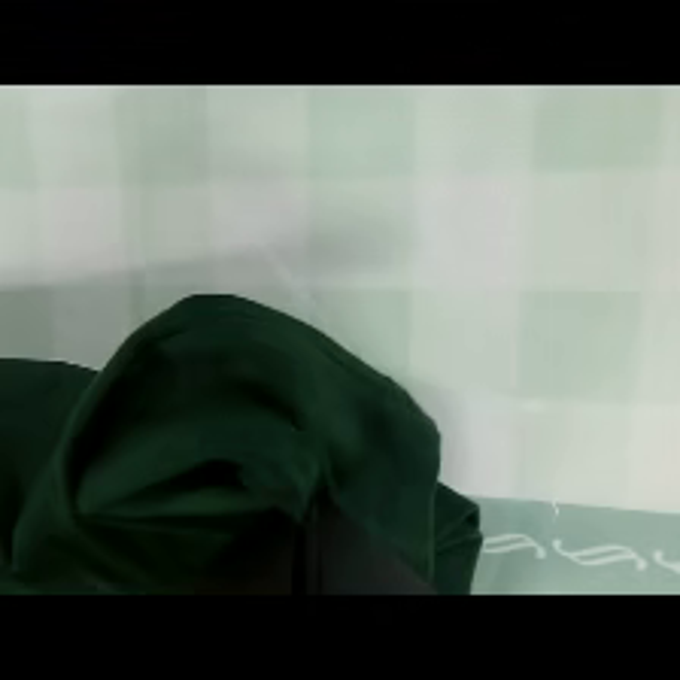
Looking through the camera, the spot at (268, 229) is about 27.9 cm away.
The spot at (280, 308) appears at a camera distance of 28.6 cm.
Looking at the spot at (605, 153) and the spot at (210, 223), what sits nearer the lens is the spot at (605, 153).
